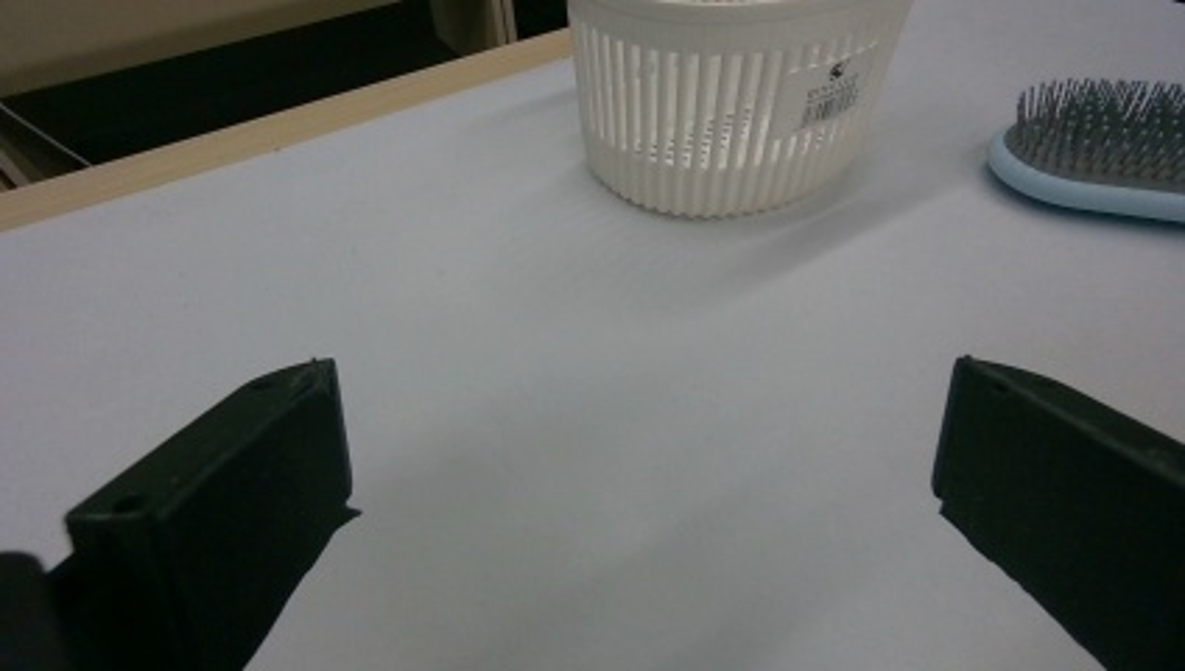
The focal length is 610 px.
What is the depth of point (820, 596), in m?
0.17
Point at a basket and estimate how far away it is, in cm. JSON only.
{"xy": [730, 85], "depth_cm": 23.8}
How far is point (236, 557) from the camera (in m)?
0.06
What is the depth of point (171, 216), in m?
0.32
